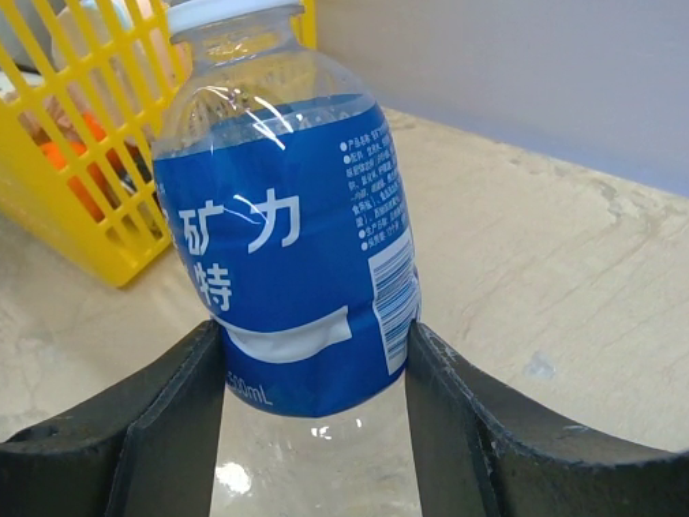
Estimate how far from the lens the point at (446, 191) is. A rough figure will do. ~0.42 meters
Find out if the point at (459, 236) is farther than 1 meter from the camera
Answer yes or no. No
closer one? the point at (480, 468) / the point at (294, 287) The point at (480, 468)
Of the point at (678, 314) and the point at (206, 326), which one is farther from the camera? The point at (678, 314)
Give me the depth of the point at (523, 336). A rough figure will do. ~0.33 meters
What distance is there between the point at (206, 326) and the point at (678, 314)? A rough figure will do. ~0.30 meters
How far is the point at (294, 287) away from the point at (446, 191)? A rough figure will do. ~0.32 meters
